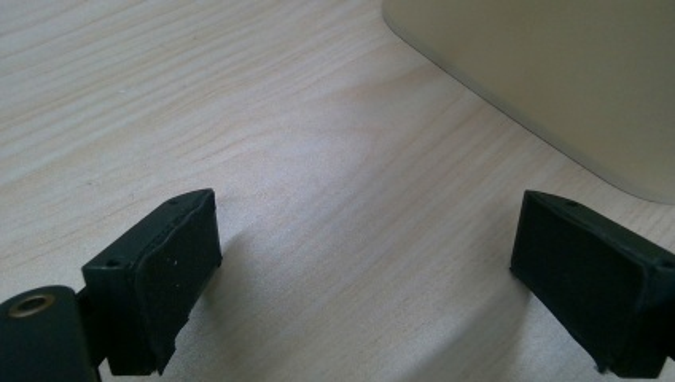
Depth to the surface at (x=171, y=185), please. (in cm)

Somewhere near 14 centimeters.

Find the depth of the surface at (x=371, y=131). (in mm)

Roughly 158 millimeters from the viewpoint.

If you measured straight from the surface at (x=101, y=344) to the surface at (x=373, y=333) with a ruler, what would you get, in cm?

Around 8 centimeters, point to point.

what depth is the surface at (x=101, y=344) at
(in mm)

63 millimeters from the camera.

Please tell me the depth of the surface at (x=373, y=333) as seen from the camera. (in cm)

Maybe 12 centimeters.

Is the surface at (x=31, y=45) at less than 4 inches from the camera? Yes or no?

no

